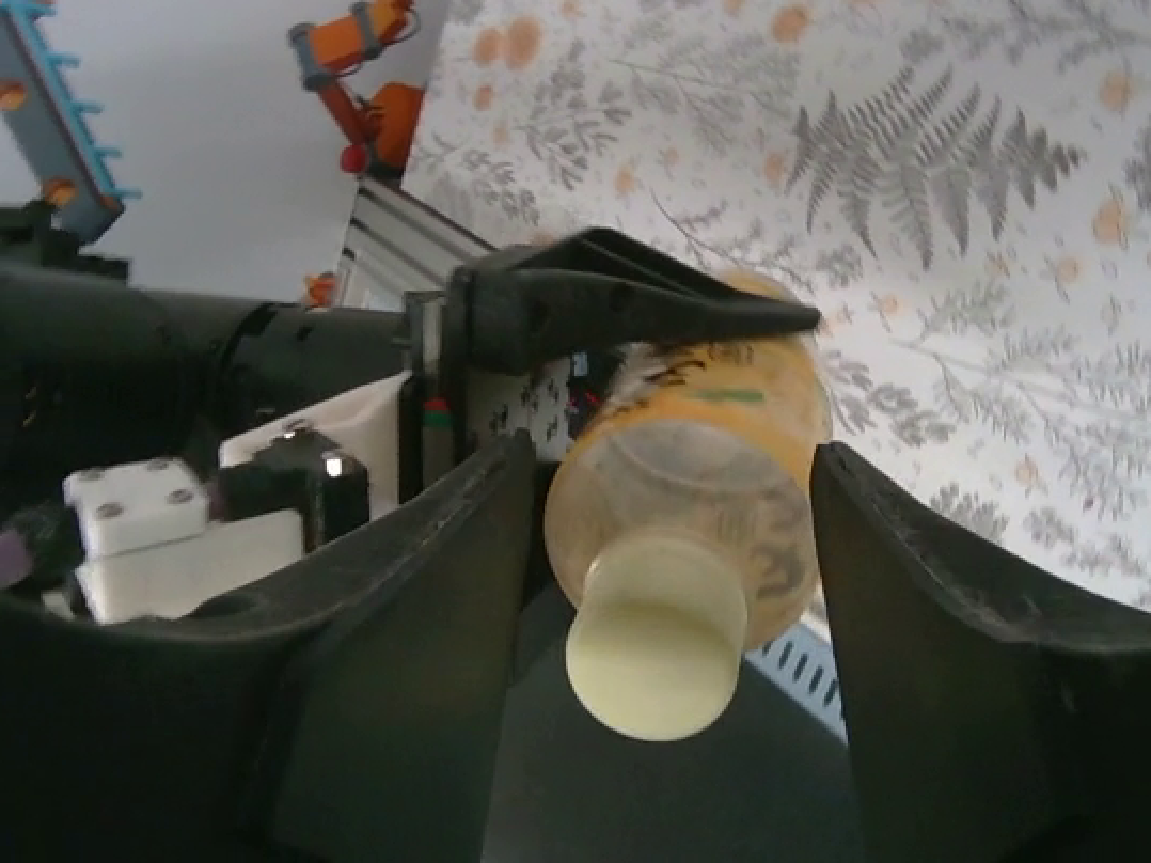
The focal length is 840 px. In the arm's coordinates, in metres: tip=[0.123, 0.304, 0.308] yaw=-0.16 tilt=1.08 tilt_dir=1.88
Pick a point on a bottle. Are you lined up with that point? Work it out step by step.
Bottle: at (680, 532)
Spot straight below the gripper: (747, 447)
Offset right in the picture ~ -0.001 m
Offset up in the picture ~ -0.014 m
Picture right, in the arm's axes = (cos(yaw), sin(yaw)) = (cos(-0.16), sin(-0.16)) = (0.987, -0.159)
Picture up, in the arm's axes = (-sin(yaw), cos(yaw)) = (0.159, 0.987)
Move = offset right * picture right + offset up * picture up = -0.001 * (0.987, -0.159) + (-0.014) * (0.159, 0.987) = (-0.003, -0.014) m
Goal = tip + move = (0.123, 0.304) + (-0.003, -0.014) = (0.120, 0.290) m
Length of the move = sqrt((-0.003)**2 + (-0.014)**2) = 0.014 m
Lined up (within 0.02 m)? 0.014 < 0.02, so yes
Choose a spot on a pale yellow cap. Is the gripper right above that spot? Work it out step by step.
Pale yellow cap: at (656, 639)
Spot straight below the gripper: (747, 447)
Offset right in the picture ~ 0.006 m (measured in the arm's xy plane; from this camera angle, the point appears left of the landing spot)
Offset up in the picture ~ -0.029 m
Picture right, in the arm's axes = (cos(yaw), sin(yaw)) = (cos(-0.16), sin(-0.16)) = (0.987, -0.159)
Picture up, in the arm's axes = (-sin(yaw), cos(yaw)) = (0.159, 0.987)
Move = offset right * picture right + offset up * picture up = 0.006 * (0.987, -0.159) + (-0.029) * (0.159, 0.987) = (0.001, -0.030) m
Goal = tip + move = (0.123, 0.304) + (0.001, -0.030) = (0.124, 0.274) m
Length of the move = sqrt(0.001**2 + (-0.030)**2) = 0.030 m
Lined up (within 0.02 m)? 0.030 >= 0.02, so no
